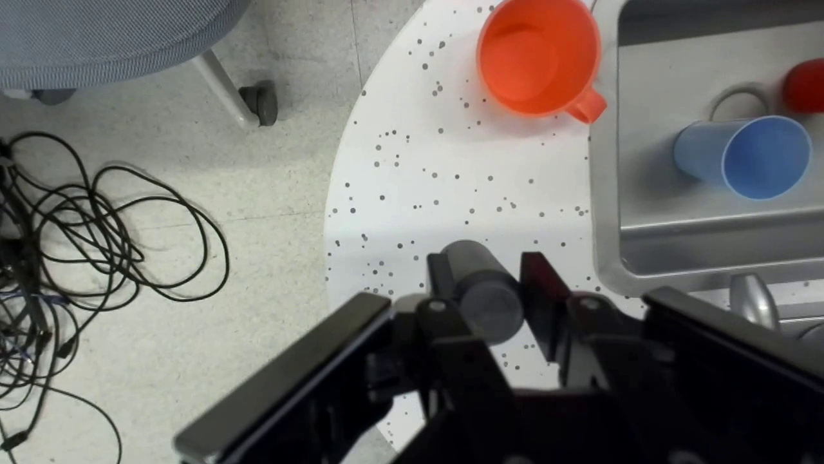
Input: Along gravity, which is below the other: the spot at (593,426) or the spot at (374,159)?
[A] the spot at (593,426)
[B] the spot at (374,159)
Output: B
